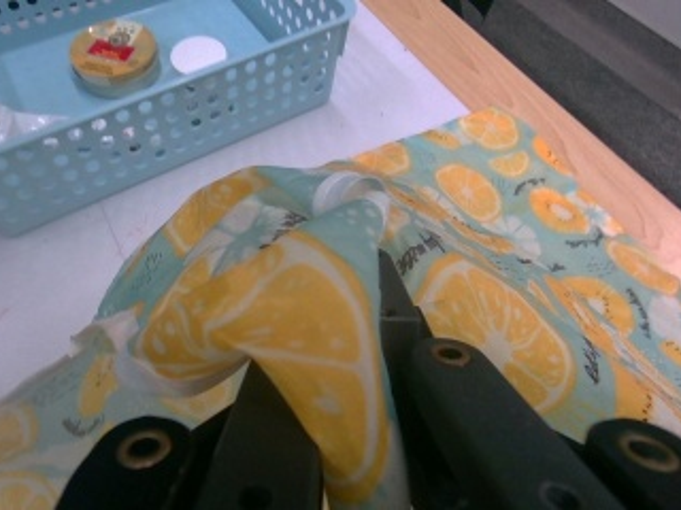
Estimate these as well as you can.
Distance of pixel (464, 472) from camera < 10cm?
yes
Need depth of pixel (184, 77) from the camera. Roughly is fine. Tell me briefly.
I'd say 28cm.
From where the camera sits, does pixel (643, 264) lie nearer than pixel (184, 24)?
yes
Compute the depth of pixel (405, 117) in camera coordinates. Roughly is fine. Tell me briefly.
Looks like 39cm.
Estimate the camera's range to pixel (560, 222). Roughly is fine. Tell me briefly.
Approximately 35cm.
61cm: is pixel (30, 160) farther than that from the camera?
no
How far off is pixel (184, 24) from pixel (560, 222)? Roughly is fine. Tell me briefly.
~37cm
